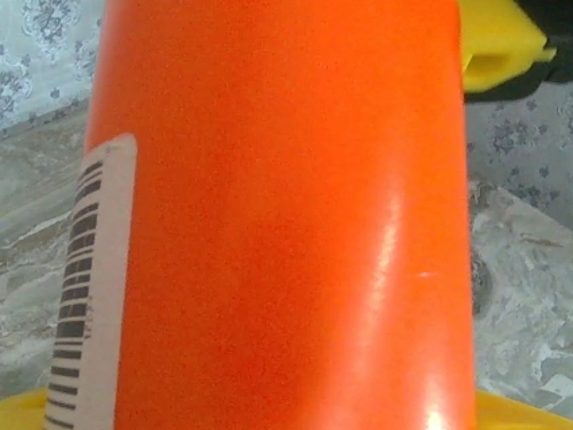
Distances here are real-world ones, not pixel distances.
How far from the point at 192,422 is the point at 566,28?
12.5 centimetres

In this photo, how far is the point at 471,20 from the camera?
12.6 cm

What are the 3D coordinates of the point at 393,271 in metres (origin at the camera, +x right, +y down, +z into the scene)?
(0.011, 0.006, 0.055)

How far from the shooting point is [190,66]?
2.21 inches

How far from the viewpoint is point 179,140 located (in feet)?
0.18

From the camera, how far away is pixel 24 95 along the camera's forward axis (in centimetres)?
49.1

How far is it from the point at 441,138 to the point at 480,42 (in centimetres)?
7.2

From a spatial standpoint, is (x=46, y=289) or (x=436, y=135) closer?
(x=436, y=135)

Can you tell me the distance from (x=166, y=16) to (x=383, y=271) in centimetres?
3.7

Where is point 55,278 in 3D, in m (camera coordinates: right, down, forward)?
(-0.175, 0.048, 0.388)

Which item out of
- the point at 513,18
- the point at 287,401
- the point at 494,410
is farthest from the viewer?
the point at 513,18

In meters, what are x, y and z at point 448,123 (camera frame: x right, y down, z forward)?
(0.019, -0.011, 0.065)

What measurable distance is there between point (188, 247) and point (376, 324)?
0.02 metres

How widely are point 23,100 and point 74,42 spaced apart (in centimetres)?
7.7

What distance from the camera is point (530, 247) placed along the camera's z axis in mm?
586

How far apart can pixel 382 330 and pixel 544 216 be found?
2.122ft

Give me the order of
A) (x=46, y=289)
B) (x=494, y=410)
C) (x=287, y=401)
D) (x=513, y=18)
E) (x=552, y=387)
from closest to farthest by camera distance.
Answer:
(x=287, y=401), (x=494, y=410), (x=513, y=18), (x=46, y=289), (x=552, y=387)

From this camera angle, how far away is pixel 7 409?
0.236 feet

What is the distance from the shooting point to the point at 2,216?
41.3 cm

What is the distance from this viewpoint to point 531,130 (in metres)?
0.67

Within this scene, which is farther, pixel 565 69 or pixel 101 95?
pixel 565 69

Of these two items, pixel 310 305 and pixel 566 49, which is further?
pixel 566 49

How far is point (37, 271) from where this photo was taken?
0.39 metres
